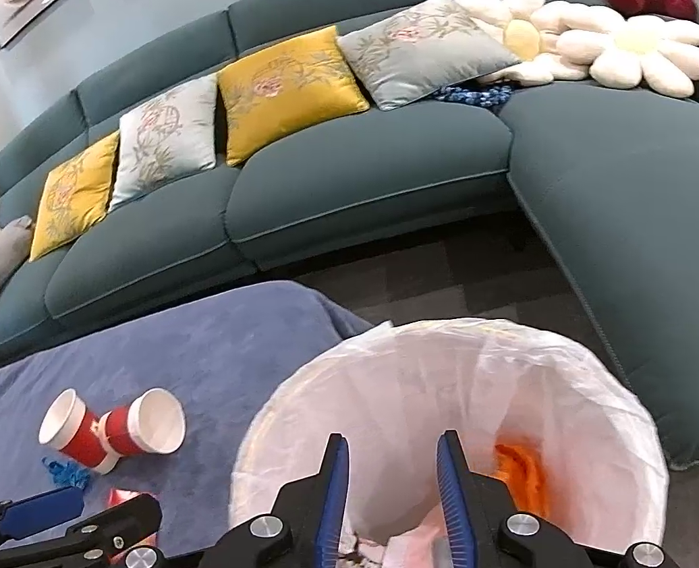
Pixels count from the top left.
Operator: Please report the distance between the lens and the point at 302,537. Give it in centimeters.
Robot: Roughly 7.5 cm.
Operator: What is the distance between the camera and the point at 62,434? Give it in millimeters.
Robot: The point at 62,434 sits about 340 mm away.
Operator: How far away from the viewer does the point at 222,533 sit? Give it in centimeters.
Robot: Maybe 30.3 cm.
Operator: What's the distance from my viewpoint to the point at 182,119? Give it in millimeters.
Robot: Somewhere near 1216 mm.
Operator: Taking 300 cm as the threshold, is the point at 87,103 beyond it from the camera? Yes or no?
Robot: no
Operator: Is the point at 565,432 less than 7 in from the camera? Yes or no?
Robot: no
